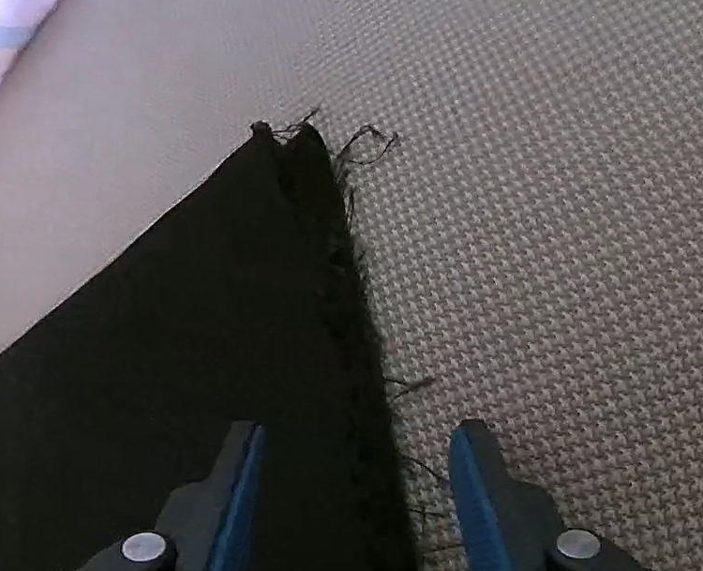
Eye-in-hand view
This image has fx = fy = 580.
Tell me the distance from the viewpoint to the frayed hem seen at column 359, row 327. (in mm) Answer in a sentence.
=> The frayed hem seen at column 359, row 327 lies at roughly 147 mm from the camera.
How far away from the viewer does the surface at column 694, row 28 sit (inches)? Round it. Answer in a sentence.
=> From the lens, the surface at column 694, row 28 is about 4 in away.
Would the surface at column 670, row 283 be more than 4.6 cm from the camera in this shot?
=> Yes
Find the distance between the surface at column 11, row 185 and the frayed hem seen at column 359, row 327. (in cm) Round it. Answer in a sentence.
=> The estimated distance from the frayed hem seen at column 359, row 327 to the surface at column 11, row 185 is 35 cm.
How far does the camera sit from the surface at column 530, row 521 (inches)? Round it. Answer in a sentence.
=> The estimated depth of the surface at column 530, row 521 from the camera is 3 in.
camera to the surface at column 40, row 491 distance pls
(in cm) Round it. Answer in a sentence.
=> From the lens, the surface at column 40, row 491 is about 24 cm away.
